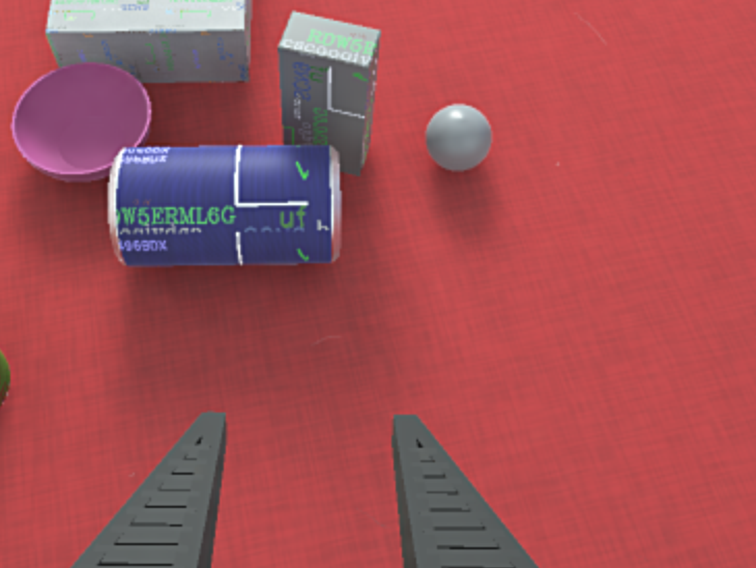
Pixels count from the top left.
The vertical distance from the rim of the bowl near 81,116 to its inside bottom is 2.7 cm.
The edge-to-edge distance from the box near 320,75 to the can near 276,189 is 1.1 cm.
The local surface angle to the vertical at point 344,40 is 90°.
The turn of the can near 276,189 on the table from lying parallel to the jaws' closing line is 2°.
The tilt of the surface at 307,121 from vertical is 0°.
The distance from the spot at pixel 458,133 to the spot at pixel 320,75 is 9.6 cm.
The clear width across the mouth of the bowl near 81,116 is 7.9 cm.
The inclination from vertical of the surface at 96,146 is 90°.
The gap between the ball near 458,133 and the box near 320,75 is 3.3 cm.
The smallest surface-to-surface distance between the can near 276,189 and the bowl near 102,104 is 0.6 cm.
